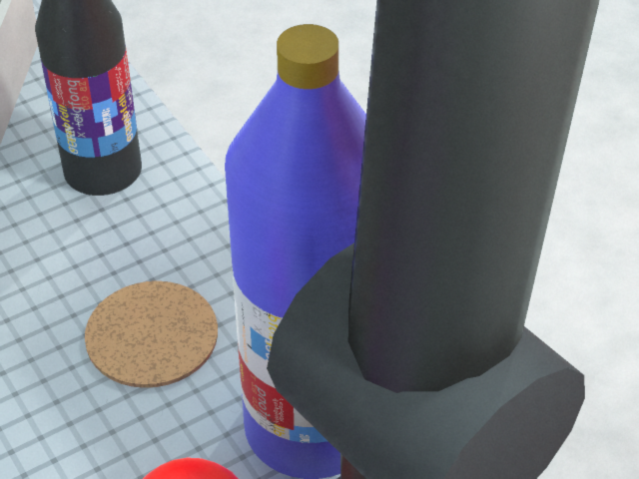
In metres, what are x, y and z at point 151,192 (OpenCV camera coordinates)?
(-0.127, -0.036, 1.014)

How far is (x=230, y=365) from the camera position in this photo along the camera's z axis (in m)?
0.902

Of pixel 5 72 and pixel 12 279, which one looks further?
pixel 5 72

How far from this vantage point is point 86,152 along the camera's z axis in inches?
38.51

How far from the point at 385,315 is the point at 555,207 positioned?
145.4cm

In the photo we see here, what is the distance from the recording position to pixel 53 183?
3.348ft

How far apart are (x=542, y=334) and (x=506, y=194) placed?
1341 mm

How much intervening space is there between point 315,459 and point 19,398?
8.08 inches

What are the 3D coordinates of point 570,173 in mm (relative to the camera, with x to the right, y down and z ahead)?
(379, -100, 2032)

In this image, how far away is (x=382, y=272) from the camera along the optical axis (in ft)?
1.815

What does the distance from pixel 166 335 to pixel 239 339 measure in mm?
138

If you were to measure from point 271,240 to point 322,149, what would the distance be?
0.059 metres

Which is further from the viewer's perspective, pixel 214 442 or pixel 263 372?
pixel 214 442

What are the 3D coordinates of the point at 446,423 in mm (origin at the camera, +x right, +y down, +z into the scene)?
(55, 79, 579)

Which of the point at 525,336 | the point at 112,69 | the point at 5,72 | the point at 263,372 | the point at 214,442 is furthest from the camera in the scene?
the point at 5,72

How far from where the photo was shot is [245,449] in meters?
0.857

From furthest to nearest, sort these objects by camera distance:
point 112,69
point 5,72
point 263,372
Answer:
1. point 5,72
2. point 112,69
3. point 263,372

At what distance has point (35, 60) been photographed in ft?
3.671

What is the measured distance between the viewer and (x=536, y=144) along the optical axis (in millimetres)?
496

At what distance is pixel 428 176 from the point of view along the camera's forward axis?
50.3 centimetres

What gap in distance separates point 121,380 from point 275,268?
0.753ft

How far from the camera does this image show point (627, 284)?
1.880 metres

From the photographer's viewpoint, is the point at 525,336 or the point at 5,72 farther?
the point at 5,72
